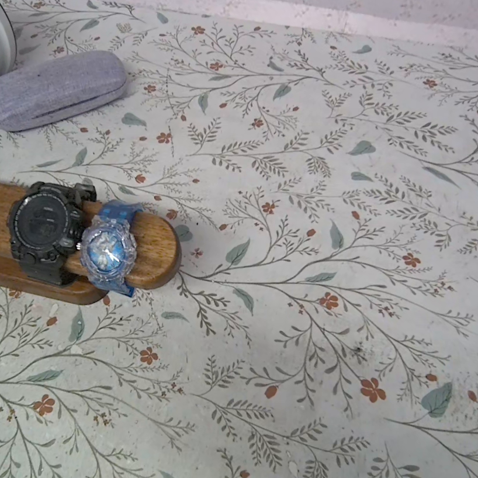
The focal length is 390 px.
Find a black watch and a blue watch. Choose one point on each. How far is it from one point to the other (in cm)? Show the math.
Black watch: at (45, 218), depth ~ 27.2 cm
Blue watch: at (107, 247), depth ~ 26.0 cm
Offset across the image ~ 5.0 cm
Depth offset = 27.2 - 26.0 = 1.2 cm
Total distance = sqrt(offset across the image**2 + depth offset**2) = sqrt(5.0**2 + 1.2**2) = 5.1 cm
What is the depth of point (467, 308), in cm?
34.1
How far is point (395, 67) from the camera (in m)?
0.493
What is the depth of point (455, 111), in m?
0.454
